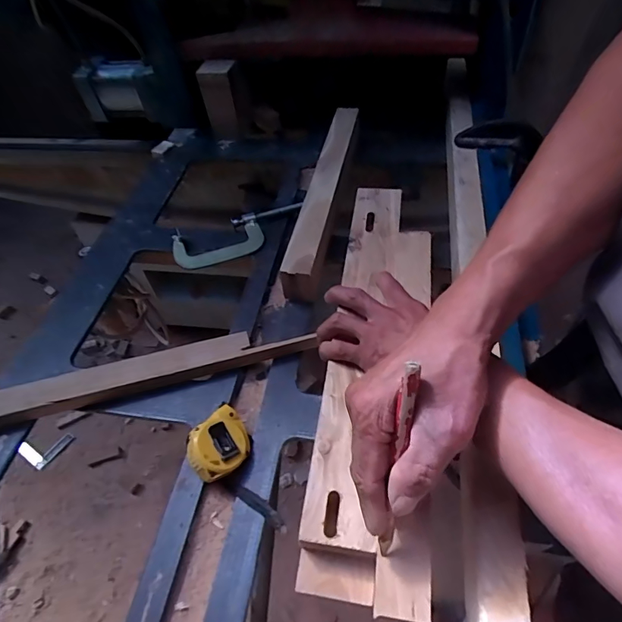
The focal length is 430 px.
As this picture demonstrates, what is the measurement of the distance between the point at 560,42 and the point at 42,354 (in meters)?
1.998

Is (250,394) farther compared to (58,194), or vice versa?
(58,194)

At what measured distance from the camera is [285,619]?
3.335ft

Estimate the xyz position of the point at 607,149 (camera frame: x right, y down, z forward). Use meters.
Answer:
(0.187, -0.102, 0.272)

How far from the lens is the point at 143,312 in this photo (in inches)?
32.14

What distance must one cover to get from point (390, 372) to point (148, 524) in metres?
1.150

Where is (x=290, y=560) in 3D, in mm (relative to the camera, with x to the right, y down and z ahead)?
(-52, 623, 1080)

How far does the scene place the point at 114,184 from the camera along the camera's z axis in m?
1.054

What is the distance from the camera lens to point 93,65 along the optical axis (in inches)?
31.18

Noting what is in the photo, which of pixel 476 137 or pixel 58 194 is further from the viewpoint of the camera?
pixel 58 194

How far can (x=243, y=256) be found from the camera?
0.601 meters

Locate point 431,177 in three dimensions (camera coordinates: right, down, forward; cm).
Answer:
(25.9, -28.5, 92.4)

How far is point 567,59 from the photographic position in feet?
5.452

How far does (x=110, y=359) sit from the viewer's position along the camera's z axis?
1.526 meters

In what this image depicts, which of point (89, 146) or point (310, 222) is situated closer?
point (310, 222)

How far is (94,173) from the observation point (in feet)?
3.316

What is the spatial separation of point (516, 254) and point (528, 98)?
180.9 cm

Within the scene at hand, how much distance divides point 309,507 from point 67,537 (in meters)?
1.145

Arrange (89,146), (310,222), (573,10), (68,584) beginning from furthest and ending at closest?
(573,10), (68,584), (89,146), (310,222)

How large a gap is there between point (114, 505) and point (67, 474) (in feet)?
0.576

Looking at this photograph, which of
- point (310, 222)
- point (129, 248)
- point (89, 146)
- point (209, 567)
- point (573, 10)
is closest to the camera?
point (209, 567)

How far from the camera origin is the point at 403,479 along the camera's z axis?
0.259 m

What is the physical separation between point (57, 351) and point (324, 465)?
14.59 inches
